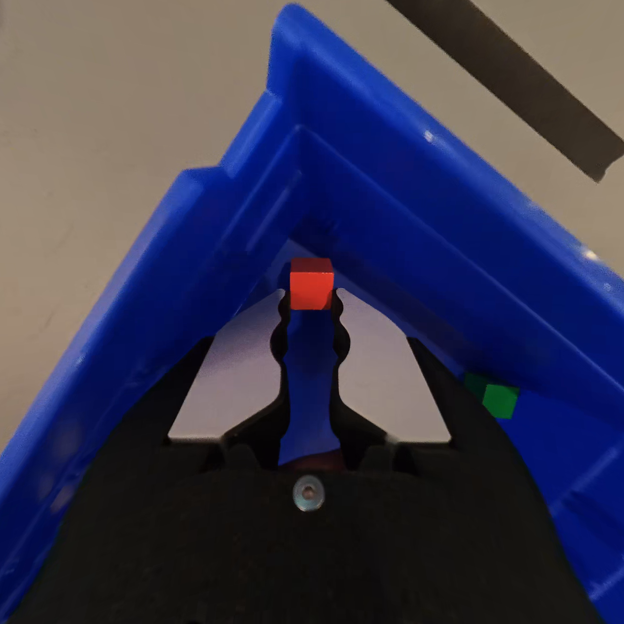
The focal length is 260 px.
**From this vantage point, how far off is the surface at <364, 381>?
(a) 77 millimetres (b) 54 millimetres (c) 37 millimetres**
a

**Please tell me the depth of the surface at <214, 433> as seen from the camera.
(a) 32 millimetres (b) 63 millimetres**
b

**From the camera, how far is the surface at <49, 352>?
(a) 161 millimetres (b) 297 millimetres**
a

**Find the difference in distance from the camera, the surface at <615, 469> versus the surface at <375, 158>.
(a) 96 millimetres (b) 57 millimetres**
b

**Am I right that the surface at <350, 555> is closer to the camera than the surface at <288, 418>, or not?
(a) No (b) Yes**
b

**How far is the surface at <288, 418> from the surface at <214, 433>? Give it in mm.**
22 millimetres

